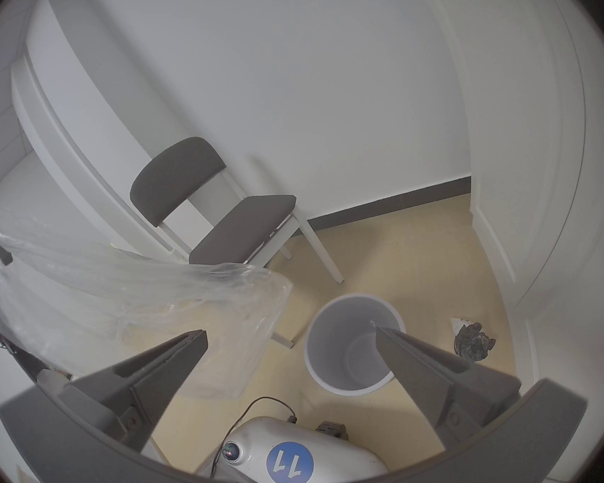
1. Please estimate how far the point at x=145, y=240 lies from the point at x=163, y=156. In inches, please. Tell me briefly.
That's roughly 35.2in.
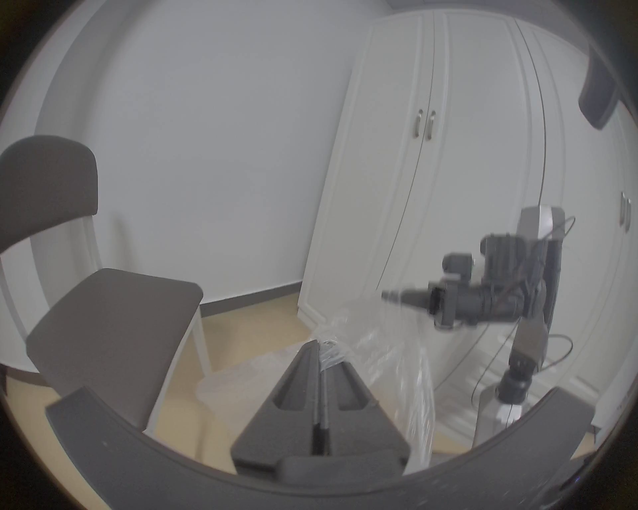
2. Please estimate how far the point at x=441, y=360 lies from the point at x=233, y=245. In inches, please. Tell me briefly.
That's roughly 39.2in.
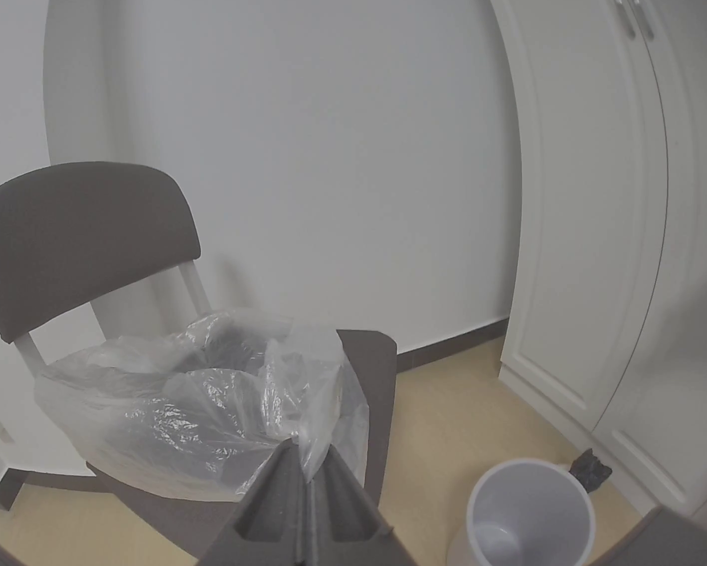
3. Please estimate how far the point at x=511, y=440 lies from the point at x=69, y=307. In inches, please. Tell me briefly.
That's roughly 40.9in.
